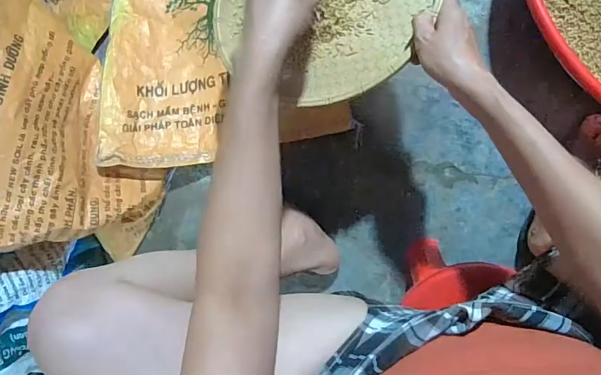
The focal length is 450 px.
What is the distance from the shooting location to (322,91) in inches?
18.27

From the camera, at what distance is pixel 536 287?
1.219 ft

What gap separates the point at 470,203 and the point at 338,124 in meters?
0.224

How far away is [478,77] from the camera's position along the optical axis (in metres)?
0.340

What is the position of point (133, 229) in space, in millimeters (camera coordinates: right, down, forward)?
(-293, 67, 741)

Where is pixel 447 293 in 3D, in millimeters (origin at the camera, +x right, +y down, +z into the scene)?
(166, 121, 485)

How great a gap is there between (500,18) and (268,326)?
0.559 metres

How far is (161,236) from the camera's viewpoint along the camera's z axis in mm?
773

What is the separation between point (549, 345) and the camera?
0.293m

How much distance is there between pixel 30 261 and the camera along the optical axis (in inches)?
25.64

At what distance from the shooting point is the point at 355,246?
2.190ft

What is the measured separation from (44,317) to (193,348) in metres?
0.133

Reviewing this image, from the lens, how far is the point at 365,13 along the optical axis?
0.443 meters

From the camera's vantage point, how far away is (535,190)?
12.60 inches

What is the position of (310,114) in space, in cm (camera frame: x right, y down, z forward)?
(1.3, -10.8, 66.3)
